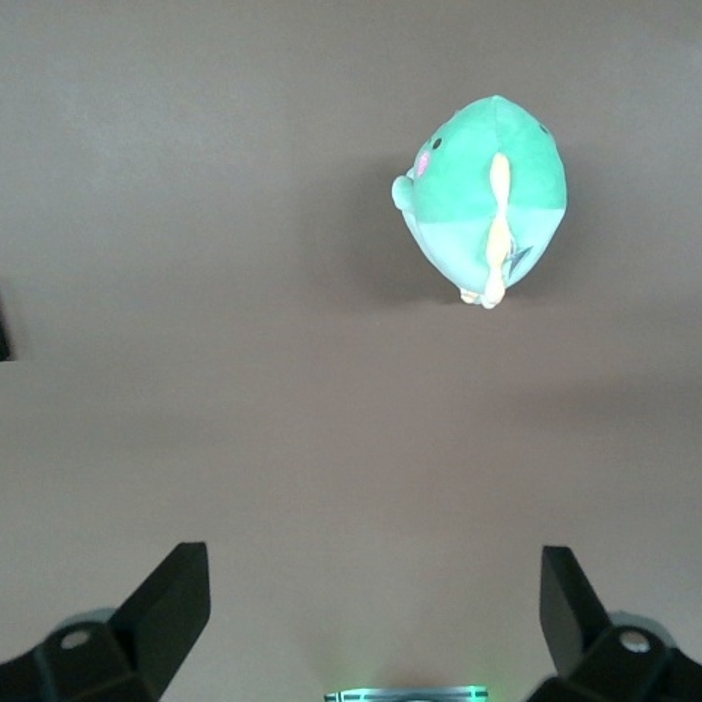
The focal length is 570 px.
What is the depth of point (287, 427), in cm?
58.4
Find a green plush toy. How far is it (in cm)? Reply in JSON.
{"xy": [480, 198], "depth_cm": 34.9}
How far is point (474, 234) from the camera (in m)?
0.359
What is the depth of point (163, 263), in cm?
53.8
